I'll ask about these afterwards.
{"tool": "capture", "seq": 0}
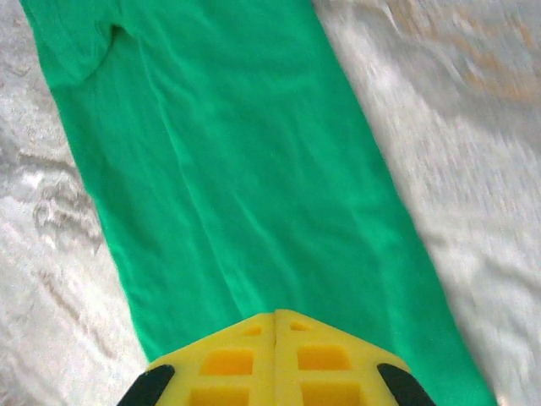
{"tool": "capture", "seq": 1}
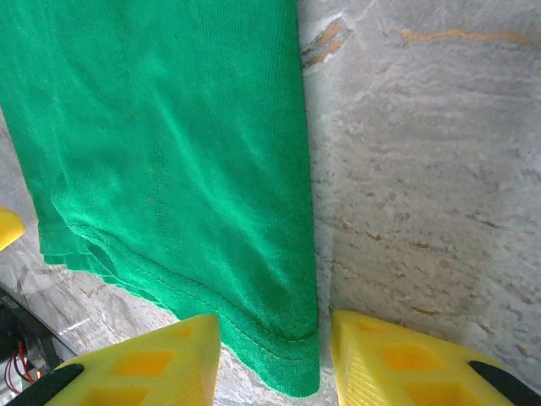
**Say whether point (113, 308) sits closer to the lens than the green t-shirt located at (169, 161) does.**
no

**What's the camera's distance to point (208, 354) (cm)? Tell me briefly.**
Point (208, 354) has a depth from the camera of 8.2 cm.

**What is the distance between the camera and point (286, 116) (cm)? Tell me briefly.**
The distance between the lens and point (286, 116) is 7.9 cm.

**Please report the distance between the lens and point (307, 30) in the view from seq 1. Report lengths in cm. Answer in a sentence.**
The camera sees point (307, 30) in the view from seq 1 at a depth of 7.4 cm.

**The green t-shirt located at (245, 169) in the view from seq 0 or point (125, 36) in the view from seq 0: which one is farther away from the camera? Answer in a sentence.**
Looking at the green t-shirt located at (245, 169) in the view from seq 0 and point (125, 36) in the view from seq 0, the one further back is point (125, 36) in the view from seq 0.

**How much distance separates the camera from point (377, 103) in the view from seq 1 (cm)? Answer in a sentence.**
In camera coordinates, point (377, 103) in the view from seq 1 has a depth of 6.9 cm.

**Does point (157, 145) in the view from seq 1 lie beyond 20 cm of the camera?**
no

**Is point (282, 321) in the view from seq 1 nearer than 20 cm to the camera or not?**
yes

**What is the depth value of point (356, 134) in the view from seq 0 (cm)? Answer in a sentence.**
The distance between the lens and point (356, 134) in the view from seq 0 is 16.5 cm.

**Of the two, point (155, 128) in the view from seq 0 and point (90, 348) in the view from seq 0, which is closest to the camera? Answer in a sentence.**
In the comparison between point (155, 128) in the view from seq 0 and point (90, 348) in the view from seq 0, the closer to the camera is point (155, 128) in the view from seq 0.

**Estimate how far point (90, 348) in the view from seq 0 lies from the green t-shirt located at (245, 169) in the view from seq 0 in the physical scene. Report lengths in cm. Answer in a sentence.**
The distance of the green t-shirt located at (245, 169) in the view from seq 0 from point (90, 348) in the view from seq 0 is about 22.6 cm.

